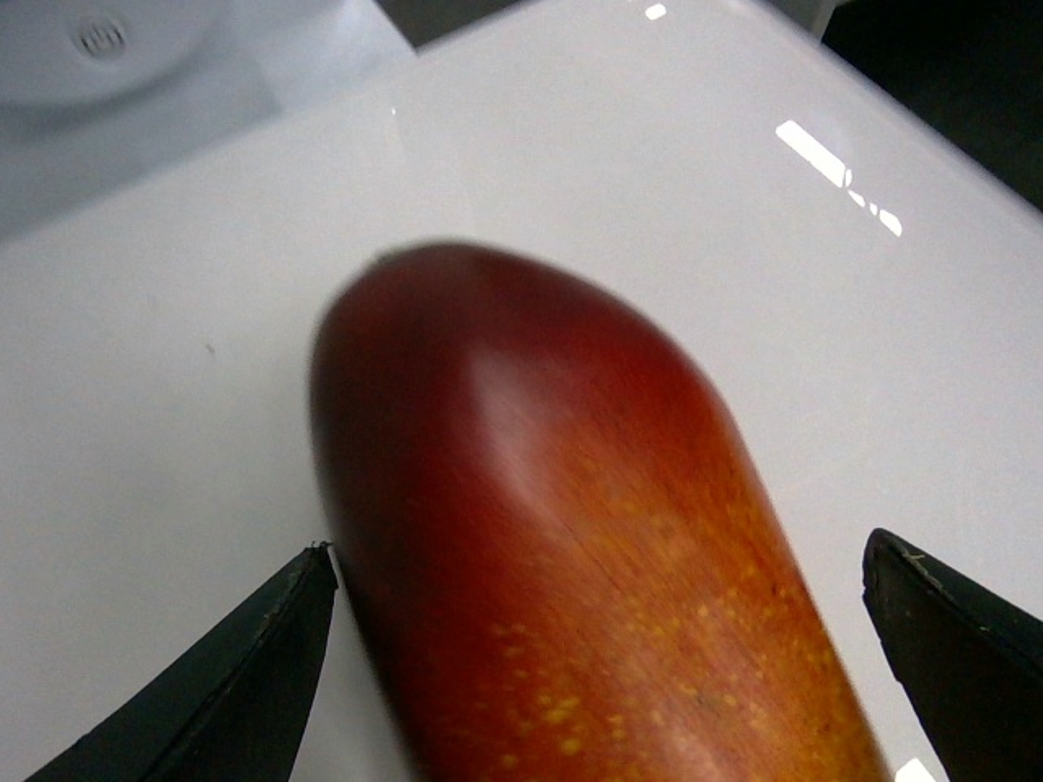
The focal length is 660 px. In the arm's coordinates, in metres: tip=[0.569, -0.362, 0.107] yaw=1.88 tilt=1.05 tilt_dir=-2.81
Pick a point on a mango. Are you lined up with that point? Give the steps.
Mango: at (571, 554)
Where the gripper would land if lowered vertically: (593, 552)
Gap right in the image ≈ -0.004 m
Gap up in the image ≈ -0.008 m
Image right, in the arm's axes = (cos(yaw), sin(yaw)) = (cos(1.88), sin(1.88)) = (-0.304, 0.953)
Image up, in the arm's axes = (-sin(yaw), cos(yaw)) = (-0.953, -0.304)
Move = gap right × image right + gap up × image up = -0.004 × (-0.304, 0.953) + (-0.008) × (-0.953, -0.304) = (0.009, -0.001) m
New position = tip + move = (0.569, -0.362) + (0.009, -0.001) = (0.578, -0.363) m
Distance to move = √(0.009² + (-0.001)²) = 0.009 m
Lined up (within 0.02 m)? 0.009 < 0.02, so yes
